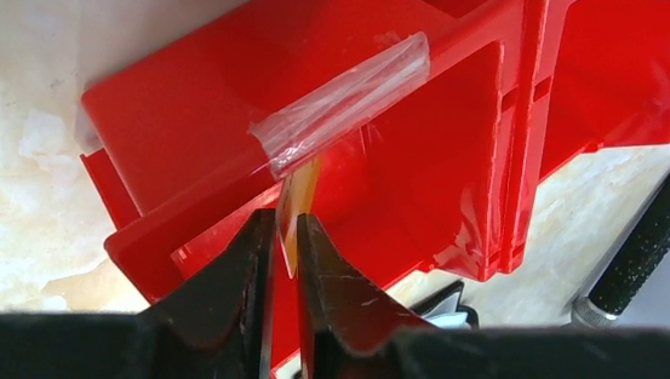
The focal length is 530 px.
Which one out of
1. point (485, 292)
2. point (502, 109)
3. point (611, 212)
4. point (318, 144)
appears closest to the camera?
point (318, 144)

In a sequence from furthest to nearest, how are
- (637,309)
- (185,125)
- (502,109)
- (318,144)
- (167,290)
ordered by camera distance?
(637,309) > (502,109) > (185,125) > (318,144) > (167,290)

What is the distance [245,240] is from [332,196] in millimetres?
156

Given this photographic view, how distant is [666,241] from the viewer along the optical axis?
1.979 feet

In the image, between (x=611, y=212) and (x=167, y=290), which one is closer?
(x=167, y=290)

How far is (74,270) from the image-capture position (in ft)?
0.665

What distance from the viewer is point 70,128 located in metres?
0.166

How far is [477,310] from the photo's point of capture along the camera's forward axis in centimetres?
50.6

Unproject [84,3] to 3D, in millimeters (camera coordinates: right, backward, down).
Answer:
(-74, -144, -55)

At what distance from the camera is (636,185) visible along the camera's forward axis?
0.550 metres

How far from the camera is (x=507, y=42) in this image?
0.143 m

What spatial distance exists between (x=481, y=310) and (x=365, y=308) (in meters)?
0.456

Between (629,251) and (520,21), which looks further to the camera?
(629,251)

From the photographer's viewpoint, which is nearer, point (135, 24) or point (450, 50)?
point (450, 50)

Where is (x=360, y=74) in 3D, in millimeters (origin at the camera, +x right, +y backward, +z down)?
(5, -116, -26)

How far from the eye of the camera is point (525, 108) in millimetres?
165

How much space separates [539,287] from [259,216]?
20.01 inches

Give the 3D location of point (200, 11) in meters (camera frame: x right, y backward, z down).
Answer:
(-0.045, -0.167, -0.059)

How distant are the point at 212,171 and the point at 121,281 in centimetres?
13.4

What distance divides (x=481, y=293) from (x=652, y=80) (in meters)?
0.269

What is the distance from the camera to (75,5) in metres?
0.144

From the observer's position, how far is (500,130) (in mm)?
168

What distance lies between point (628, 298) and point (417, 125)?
55.2 cm
